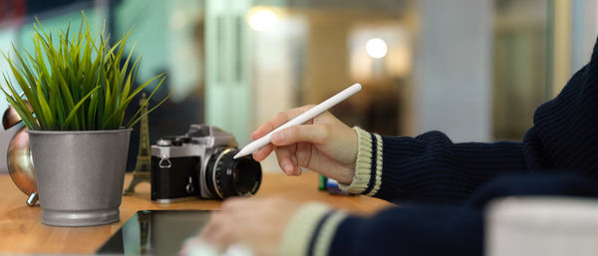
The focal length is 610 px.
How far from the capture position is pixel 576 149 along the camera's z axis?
756mm

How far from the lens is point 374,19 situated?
6.95m

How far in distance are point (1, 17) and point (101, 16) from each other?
0.38 meters

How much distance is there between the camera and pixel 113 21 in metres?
2.47

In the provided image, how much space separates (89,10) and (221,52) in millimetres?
576

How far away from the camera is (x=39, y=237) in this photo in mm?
725

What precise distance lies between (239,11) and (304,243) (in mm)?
2334

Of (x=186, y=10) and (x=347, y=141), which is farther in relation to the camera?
(x=186, y=10)

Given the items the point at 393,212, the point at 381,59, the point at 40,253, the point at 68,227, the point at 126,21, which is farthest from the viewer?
the point at 381,59

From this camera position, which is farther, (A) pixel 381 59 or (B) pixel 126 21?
(A) pixel 381 59

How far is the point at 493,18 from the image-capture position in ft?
11.6

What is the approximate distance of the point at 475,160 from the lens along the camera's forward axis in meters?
0.89

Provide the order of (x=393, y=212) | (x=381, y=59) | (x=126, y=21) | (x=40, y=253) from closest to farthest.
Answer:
(x=393, y=212), (x=40, y=253), (x=126, y=21), (x=381, y=59)

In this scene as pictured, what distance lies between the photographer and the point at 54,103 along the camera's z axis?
2.45ft

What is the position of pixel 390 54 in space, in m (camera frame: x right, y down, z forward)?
(1.23, -0.99, 8.15)

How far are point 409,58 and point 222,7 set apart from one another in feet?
4.67

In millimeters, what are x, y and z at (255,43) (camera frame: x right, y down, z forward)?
(-204, -398, 2848)

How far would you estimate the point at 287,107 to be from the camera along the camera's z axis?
441 cm

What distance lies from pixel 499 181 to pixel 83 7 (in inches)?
87.8

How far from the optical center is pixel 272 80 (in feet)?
15.1

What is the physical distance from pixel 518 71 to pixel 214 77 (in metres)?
2.26

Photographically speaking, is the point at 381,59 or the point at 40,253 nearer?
the point at 40,253

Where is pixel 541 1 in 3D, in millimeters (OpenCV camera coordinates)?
(1359, -709, 3396)
